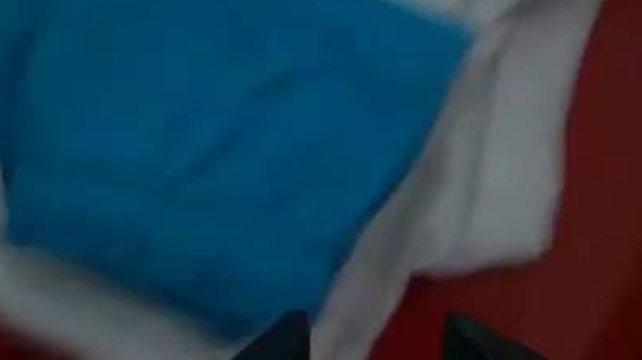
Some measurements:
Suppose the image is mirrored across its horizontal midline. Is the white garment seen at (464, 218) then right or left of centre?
Right
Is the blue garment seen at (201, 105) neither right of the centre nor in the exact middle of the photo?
Yes
